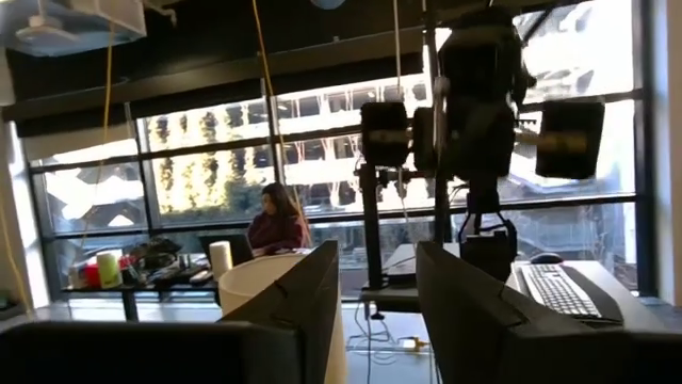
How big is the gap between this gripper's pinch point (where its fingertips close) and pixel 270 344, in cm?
6.9

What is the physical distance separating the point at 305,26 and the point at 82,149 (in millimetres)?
2866

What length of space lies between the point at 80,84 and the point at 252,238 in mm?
2739

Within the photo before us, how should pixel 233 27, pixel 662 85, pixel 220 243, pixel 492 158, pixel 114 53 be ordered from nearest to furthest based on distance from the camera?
pixel 492 158, pixel 220 243, pixel 662 85, pixel 233 27, pixel 114 53

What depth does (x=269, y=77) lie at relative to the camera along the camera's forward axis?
3.231 metres

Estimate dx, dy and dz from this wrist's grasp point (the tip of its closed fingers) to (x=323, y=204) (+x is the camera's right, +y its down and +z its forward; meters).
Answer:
(-0.218, 0.069, 3.346)

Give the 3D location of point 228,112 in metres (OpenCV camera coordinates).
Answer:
(-1.167, -0.836, 3.471)

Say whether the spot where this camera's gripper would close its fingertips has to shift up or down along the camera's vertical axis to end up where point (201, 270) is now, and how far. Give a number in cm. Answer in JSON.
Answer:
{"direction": "down", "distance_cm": 44.8}

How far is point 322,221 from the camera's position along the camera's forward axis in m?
3.469

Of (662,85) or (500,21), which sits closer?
(500,21)

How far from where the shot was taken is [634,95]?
2.829 m

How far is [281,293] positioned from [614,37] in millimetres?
3774

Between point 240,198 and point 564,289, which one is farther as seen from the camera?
point 240,198

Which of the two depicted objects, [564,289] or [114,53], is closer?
[564,289]

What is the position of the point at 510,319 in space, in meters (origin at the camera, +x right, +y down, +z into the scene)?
(0.029, 0.022, 0.060)

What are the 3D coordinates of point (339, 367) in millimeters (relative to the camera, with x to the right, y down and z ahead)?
(-6, 222, 444)

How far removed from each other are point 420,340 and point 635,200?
221.5 cm

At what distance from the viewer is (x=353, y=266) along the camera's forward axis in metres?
3.450

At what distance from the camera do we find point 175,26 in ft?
10.877

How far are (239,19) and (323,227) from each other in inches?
83.30

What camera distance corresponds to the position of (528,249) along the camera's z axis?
317.1 centimetres

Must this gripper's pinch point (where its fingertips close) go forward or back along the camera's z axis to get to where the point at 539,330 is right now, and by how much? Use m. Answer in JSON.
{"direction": "back", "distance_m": 0.053}

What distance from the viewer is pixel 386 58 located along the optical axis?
302.7 cm

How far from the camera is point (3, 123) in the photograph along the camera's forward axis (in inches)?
151.83

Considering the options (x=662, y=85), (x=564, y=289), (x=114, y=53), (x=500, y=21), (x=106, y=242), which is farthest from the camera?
(x=106, y=242)

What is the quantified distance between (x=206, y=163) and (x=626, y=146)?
3.902 m

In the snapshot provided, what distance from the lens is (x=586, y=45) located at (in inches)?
112.64
